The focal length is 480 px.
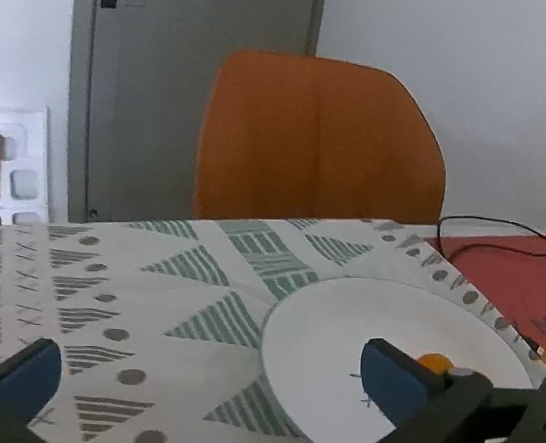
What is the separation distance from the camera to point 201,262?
0.45 meters

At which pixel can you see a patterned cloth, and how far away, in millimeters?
[103,309], 355 millimeters

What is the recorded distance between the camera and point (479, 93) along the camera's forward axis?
1.08 meters

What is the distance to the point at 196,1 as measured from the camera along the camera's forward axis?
1.52 m

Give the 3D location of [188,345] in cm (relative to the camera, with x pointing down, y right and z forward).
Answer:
(9.1, -6.1, 33.9)

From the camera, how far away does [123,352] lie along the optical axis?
31.6cm

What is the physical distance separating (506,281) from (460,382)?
519 millimetres

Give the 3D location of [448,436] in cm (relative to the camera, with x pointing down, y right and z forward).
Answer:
(3.7, 3.1, 7.3)

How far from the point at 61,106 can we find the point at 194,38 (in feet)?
1.71

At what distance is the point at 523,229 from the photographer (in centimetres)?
71.6

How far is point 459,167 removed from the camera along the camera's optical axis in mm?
1170

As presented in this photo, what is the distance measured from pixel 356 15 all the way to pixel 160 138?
2.719 ft

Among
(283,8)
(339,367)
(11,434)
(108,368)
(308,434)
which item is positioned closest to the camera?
(11,434)

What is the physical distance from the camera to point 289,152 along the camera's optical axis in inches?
31.38

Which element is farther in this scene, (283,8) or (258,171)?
(283,8)

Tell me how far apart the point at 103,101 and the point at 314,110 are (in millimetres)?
1003

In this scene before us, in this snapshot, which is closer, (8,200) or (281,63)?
(281,63)

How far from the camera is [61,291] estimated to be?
36.6cm
